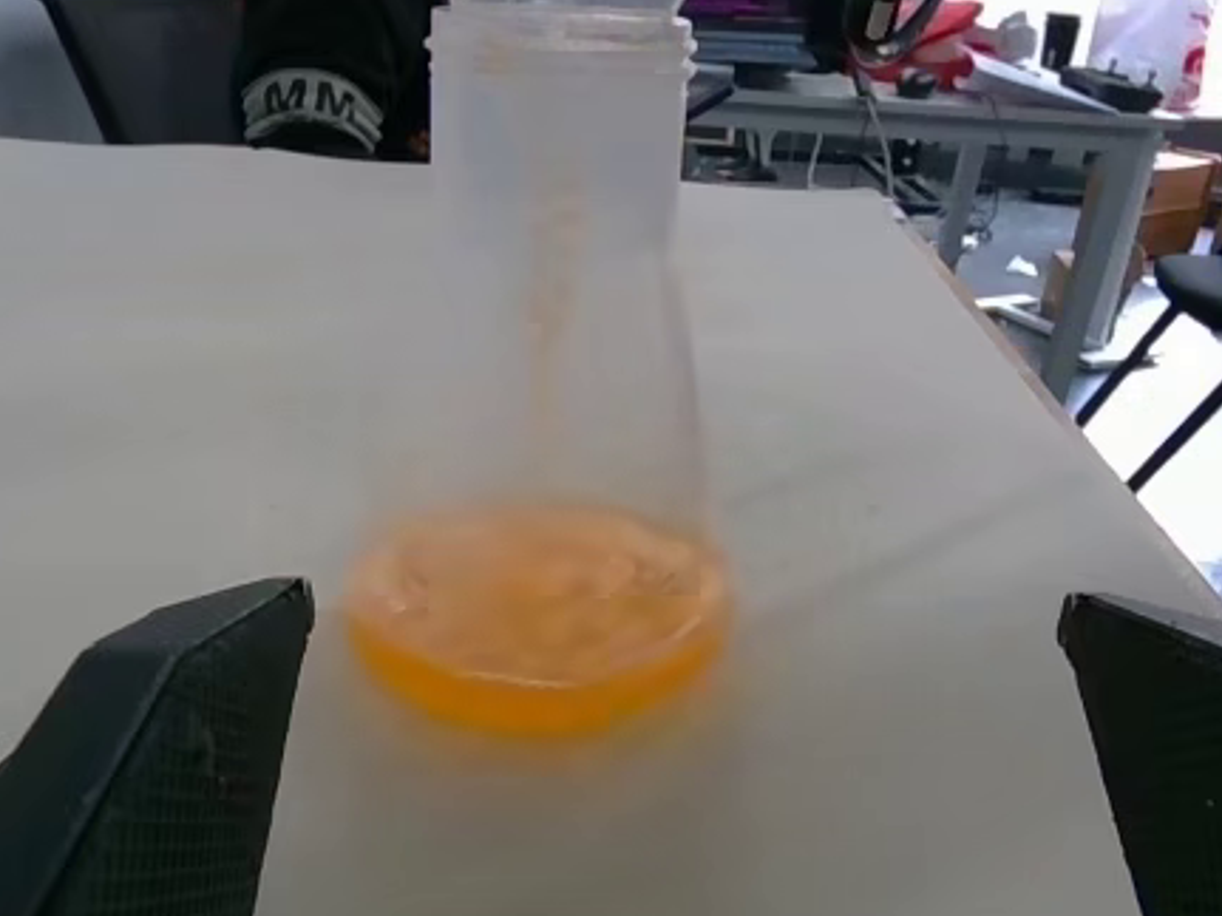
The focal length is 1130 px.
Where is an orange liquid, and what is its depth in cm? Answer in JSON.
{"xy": [511, 619], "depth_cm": 25.8}
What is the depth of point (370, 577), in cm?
27.3
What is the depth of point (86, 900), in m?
0.060
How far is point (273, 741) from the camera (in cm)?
9.2
